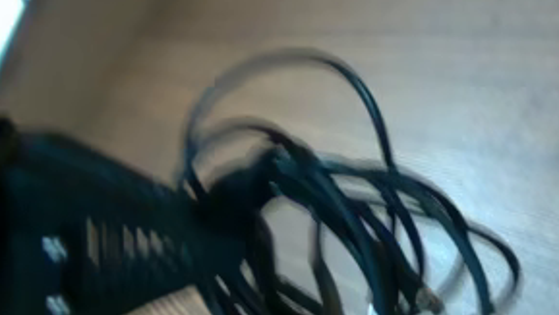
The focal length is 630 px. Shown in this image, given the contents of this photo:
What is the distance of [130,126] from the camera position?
0.766 m

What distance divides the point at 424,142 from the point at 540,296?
5.91 inches

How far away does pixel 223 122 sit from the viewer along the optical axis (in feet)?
2.099

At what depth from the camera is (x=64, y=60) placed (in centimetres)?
84.5

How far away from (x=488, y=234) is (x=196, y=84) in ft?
1.388

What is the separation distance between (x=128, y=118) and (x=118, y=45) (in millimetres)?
154

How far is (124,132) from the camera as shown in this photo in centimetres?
76.9

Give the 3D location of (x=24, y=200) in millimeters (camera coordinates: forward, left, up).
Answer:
(190, 74, -13)

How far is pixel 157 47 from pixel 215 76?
169 mm

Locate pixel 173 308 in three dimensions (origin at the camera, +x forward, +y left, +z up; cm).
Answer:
(54.4, 9.0, -13.0)

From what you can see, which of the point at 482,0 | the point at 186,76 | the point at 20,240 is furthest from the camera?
the point at 186,76

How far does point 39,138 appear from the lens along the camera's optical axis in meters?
0.219

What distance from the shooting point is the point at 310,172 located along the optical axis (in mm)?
203

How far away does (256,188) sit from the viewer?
21.7 centimetres

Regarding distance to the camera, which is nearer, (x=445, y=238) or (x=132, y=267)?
(x=132, y=267)

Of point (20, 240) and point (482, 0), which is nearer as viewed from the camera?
point (20, 240)

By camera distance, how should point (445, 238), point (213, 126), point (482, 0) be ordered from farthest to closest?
point (213, 126) > point (482, 0) > point (445, 238)

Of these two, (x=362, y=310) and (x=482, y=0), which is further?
(x=482, y=0)

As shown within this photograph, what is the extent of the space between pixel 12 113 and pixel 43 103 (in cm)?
3.9

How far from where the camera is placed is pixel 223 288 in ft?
0.748

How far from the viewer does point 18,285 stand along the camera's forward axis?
7.73 inches

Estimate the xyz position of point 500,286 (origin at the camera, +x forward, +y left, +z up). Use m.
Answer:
(0.356, -0.130, -0.076)

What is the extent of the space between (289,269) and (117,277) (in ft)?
0.912
